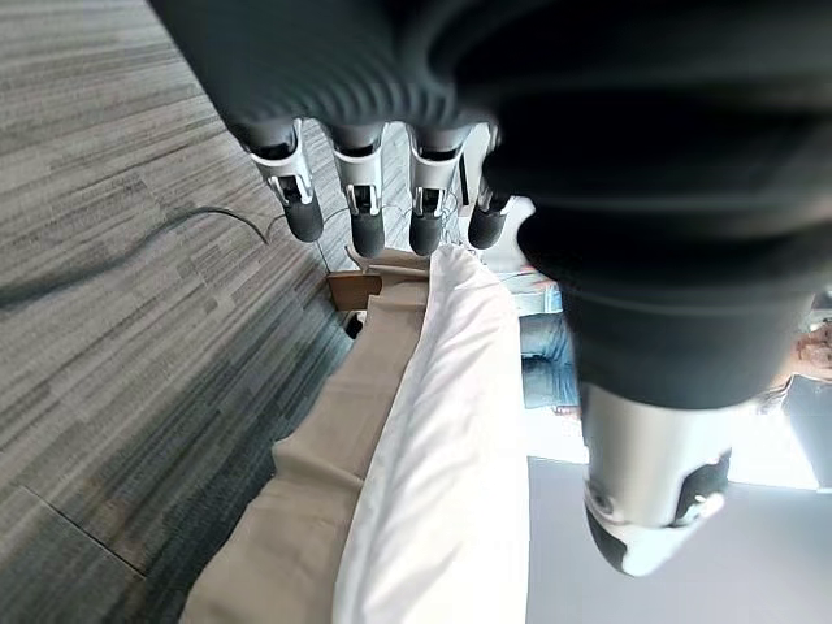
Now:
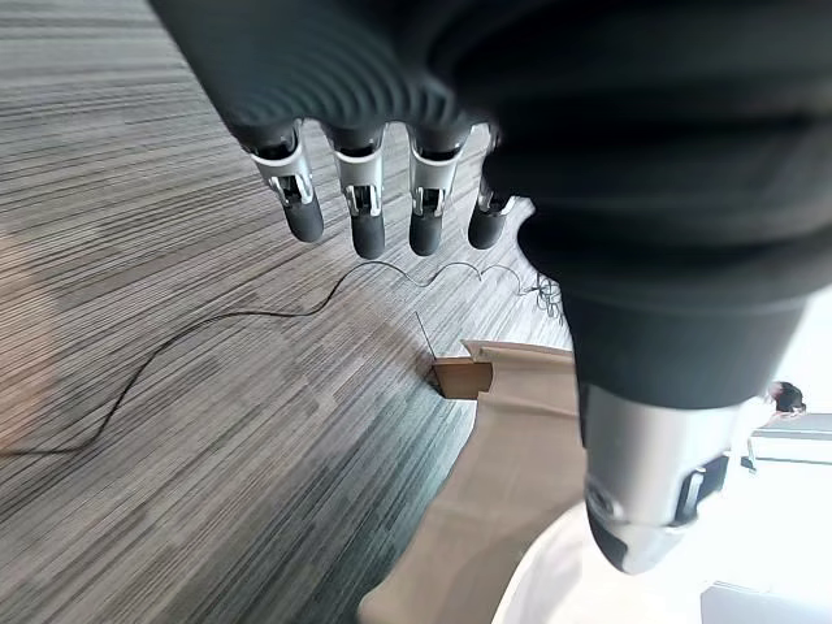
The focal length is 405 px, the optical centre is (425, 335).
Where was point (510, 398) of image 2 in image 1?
[397, 300]
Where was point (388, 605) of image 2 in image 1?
[296, 447]
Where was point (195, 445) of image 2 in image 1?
[93, 329]
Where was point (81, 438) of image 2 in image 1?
out of view
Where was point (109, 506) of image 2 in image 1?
[10, 381]
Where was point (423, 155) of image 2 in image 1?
on the gripper
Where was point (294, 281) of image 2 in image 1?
[183, 175]
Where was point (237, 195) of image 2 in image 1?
[116, 72]
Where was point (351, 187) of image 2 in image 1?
on the gripper
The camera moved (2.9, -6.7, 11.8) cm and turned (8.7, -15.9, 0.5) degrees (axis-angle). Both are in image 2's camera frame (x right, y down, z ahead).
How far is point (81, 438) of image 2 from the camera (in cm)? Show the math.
In image 1: out of view, so can't triangulate
Depth ≈ 51.2 cm
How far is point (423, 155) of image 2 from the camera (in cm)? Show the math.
In image 1: it moves with the camera, so can't triangulate
Depth ≈ 12.9 cm
